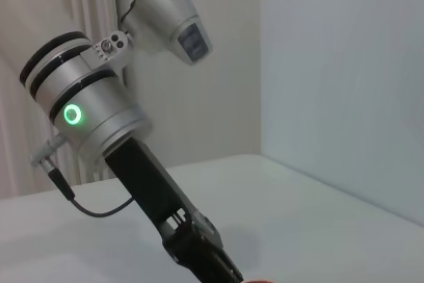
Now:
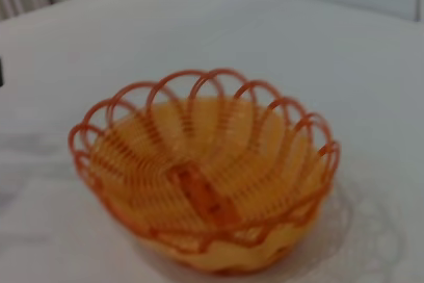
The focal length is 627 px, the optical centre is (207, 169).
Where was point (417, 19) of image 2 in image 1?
out of view
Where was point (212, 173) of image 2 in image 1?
out of view
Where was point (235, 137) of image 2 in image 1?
out of view
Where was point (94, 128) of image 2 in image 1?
out of view
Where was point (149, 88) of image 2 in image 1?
hidden
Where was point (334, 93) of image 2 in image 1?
out of view
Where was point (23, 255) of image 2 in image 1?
out of view
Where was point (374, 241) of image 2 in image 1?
out of view
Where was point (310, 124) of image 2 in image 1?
out of view
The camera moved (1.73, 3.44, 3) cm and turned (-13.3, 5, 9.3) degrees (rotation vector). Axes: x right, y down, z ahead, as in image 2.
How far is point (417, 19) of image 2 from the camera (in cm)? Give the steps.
In image 1: out of view, so can't triangulate
Estimated depth ≈ 53.0 cm
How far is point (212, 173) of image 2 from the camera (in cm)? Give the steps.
In image 1: out of view, so can't triangulate
Estimated depth ≈ 36.4 cm
